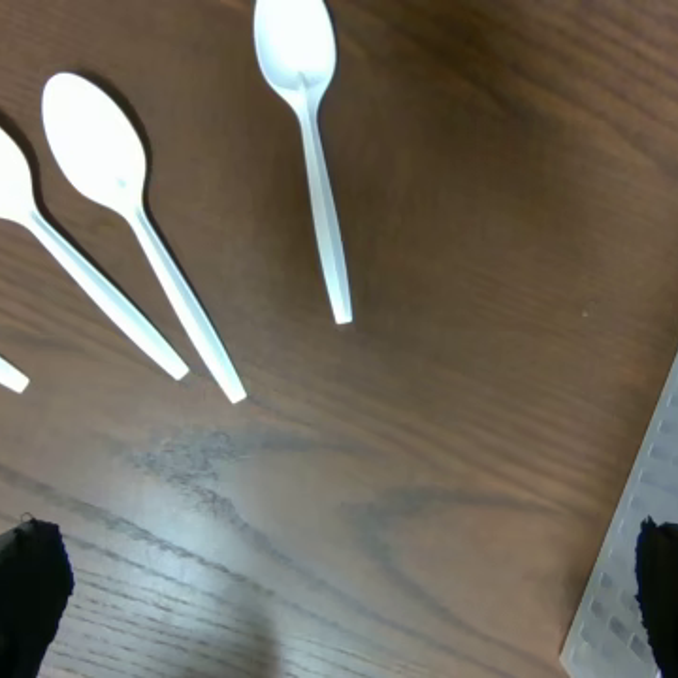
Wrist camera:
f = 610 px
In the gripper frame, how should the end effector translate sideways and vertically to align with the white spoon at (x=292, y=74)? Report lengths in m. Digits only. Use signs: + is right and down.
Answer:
(-0.025, -0.058)
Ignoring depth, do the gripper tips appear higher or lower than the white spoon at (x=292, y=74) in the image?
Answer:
lower
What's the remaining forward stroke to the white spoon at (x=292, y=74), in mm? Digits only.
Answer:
245
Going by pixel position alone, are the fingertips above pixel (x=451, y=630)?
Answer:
yes
